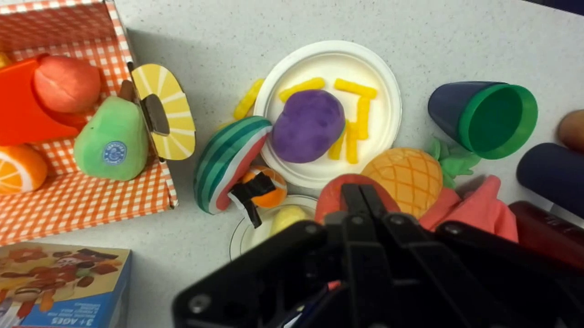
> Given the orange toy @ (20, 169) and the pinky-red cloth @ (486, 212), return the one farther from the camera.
It's the pinky-red cloth.
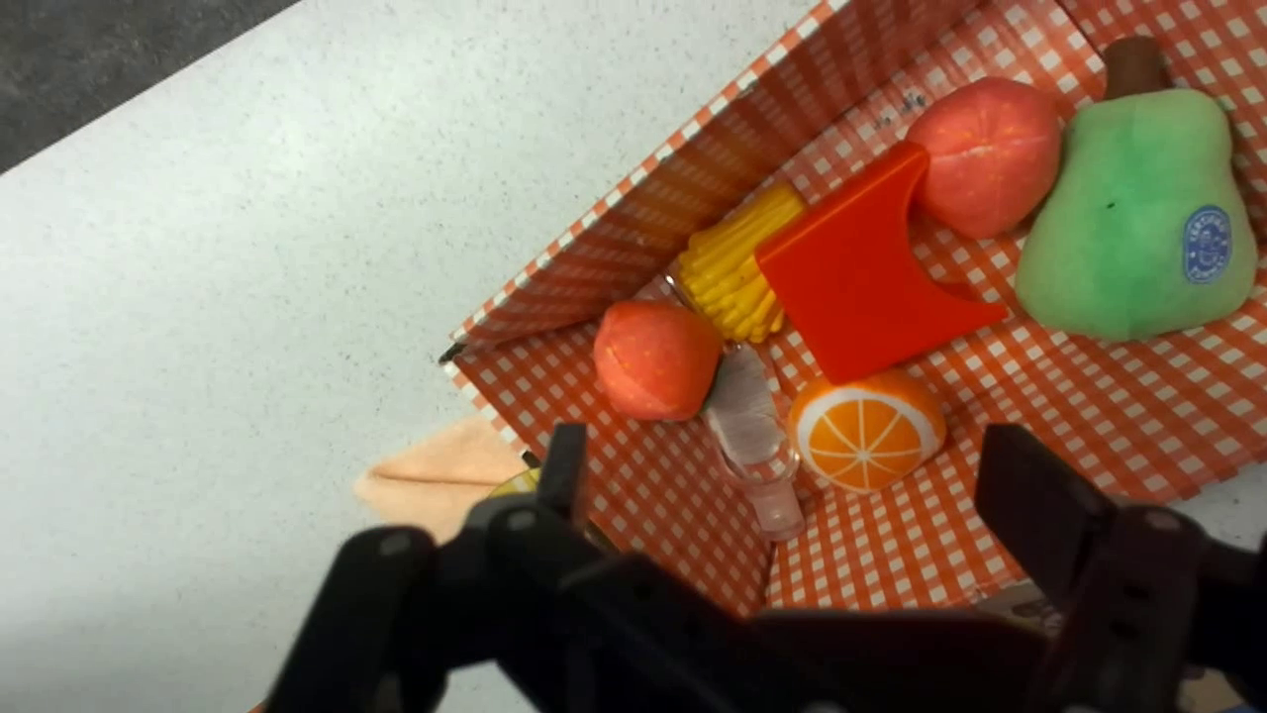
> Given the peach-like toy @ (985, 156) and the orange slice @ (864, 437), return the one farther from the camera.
It's the orange slice.
